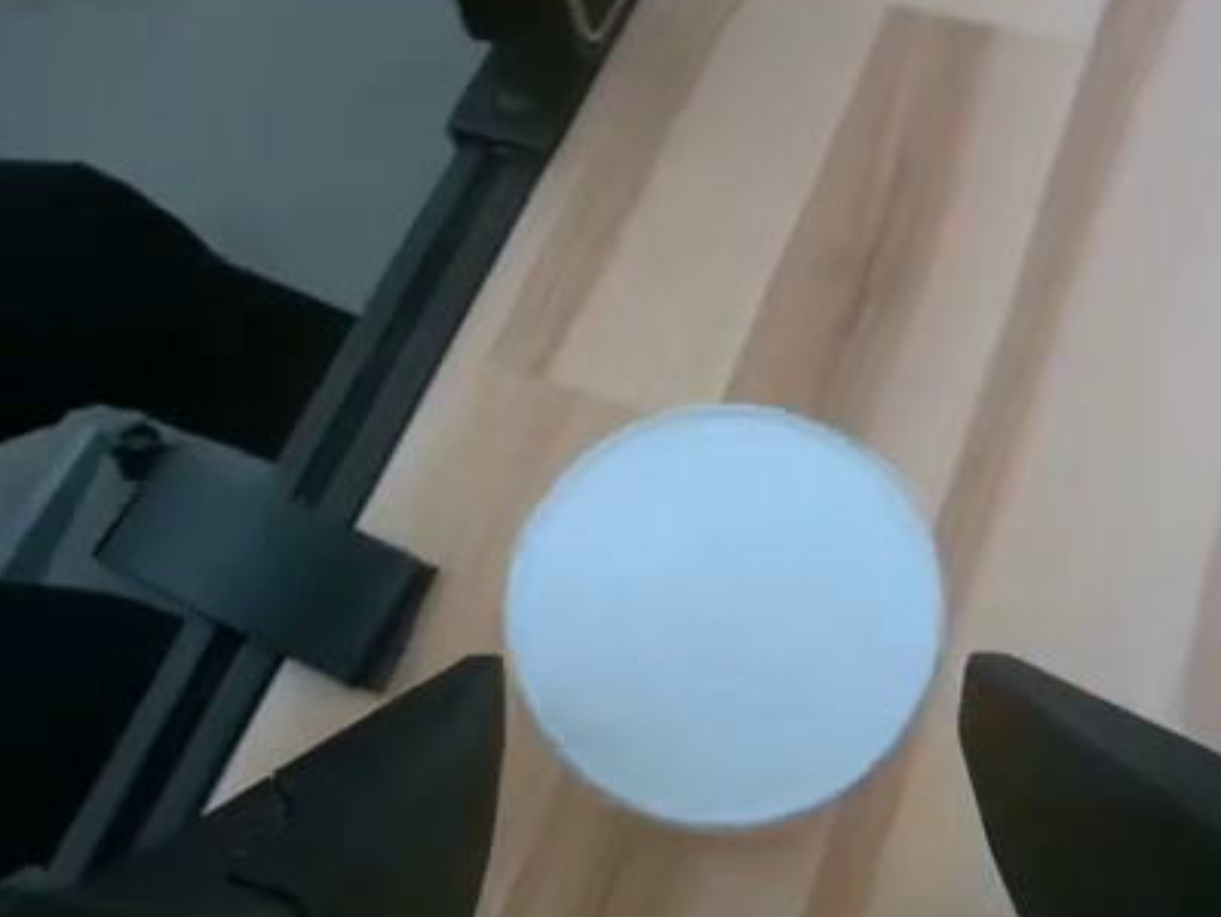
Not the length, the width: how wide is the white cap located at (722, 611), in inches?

1.8in, roughly.

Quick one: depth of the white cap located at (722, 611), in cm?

I'd estimate 10.6cm.

